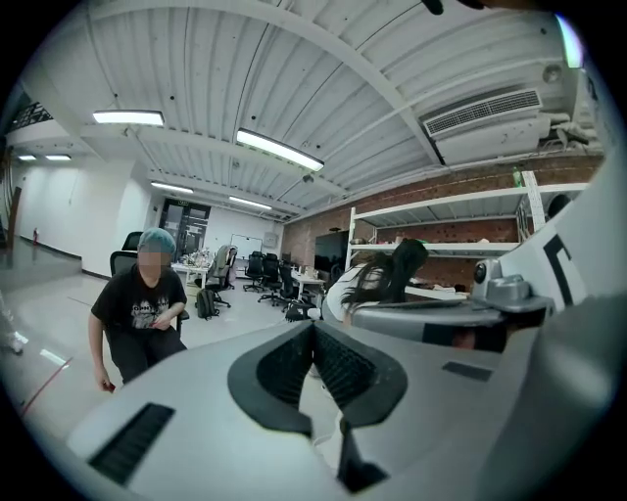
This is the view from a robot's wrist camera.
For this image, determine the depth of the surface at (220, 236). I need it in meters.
4.24 m
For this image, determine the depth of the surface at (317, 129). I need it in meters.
1.61 m
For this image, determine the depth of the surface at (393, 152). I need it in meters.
1.77 m
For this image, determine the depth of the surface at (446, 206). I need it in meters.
1.11 m
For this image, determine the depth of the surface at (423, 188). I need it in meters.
1.72 m
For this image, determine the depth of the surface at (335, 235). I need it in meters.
2.50 m
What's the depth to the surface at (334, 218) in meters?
3.38 m
